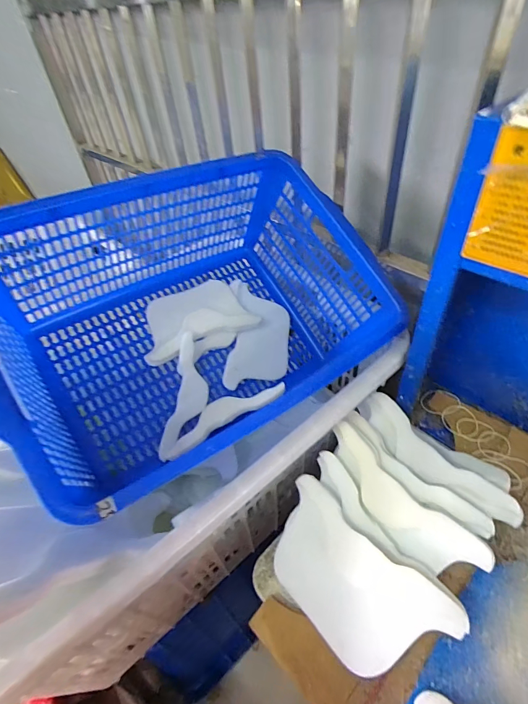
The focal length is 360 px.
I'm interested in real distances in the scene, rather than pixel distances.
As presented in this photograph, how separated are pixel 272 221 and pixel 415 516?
1.935 feet

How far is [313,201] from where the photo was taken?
654 mm

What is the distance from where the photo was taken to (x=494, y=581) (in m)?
0.447

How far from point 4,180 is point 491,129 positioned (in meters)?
2.614

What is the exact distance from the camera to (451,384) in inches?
25.85

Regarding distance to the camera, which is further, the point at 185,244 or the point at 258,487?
the point at 185,244

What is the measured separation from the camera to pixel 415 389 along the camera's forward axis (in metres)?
0.592

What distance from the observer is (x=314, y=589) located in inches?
17.55

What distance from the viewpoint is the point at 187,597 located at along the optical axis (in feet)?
2.065

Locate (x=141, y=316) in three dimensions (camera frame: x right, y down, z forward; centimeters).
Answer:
(-24.0, -7.0, 71.2)

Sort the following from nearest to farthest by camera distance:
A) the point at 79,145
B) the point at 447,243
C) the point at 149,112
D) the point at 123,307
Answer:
the point at 447,243 < the point at 123,307 < the point at 149,112 < the point at 79,145

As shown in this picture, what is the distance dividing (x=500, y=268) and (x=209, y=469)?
1.734 feet

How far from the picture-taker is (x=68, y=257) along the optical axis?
0.587 meters

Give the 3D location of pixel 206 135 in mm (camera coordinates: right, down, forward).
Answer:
(-136, -507, 849)

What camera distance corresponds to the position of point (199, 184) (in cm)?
62.0

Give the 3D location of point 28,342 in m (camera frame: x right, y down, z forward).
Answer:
(-0.400, -0.016, 0.616)

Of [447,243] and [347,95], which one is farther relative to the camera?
[347,95]

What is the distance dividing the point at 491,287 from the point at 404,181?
249 mm

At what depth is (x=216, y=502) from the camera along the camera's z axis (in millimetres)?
443

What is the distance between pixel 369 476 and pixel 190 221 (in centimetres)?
53.2

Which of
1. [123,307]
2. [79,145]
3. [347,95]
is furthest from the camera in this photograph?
[79,145]

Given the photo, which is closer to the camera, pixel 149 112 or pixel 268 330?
pixel 268 330

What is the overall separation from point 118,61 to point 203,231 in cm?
61.0
